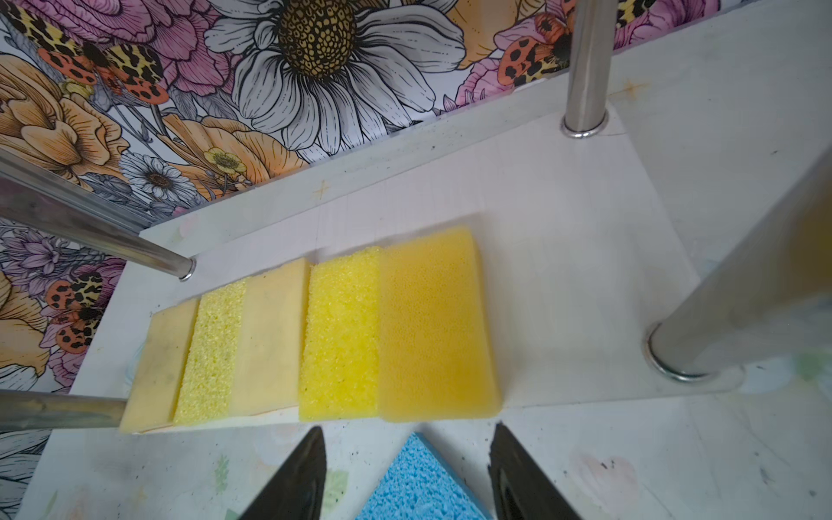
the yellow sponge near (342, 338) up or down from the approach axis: down
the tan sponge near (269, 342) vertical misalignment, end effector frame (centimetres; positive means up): -7.0
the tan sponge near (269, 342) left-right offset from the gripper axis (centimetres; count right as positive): -11.7
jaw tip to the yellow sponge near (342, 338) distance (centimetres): 13.1
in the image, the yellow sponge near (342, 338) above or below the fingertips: above
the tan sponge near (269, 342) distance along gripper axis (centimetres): 13.0
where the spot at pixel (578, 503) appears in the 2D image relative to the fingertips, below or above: below
